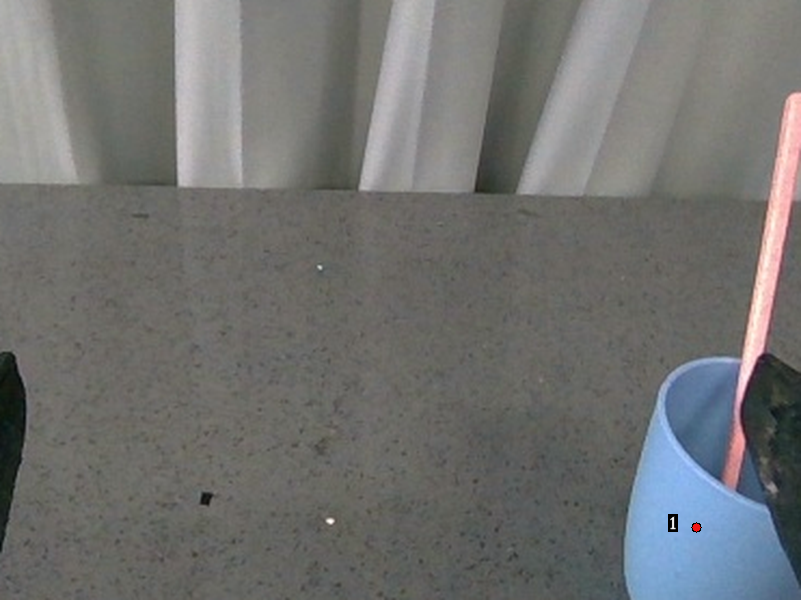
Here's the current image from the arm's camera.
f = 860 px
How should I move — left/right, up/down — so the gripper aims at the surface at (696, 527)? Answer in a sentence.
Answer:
Move the gripper 13.3 cm to the right and 18.0 cm down.
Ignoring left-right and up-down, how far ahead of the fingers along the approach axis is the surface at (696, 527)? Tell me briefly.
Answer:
Looks like 12.7 cm.
